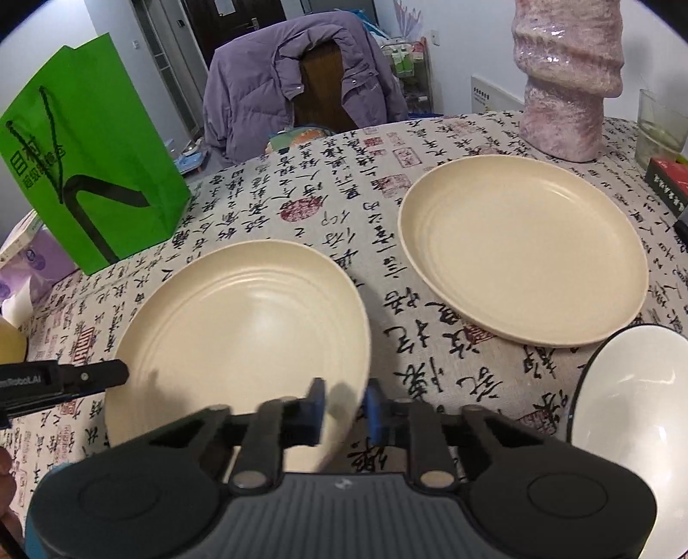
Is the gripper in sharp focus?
No, the gripper in the foreground looks blurry.
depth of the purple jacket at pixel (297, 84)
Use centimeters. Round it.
The depth of the purple jacket at pixel (297, 84) is 72cm.
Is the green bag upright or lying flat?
upright, leaning a bit
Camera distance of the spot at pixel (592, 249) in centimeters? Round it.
Along the camera's viewing axis, the spot at pixel (592, 249) is 20cm out.
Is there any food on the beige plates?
no, none
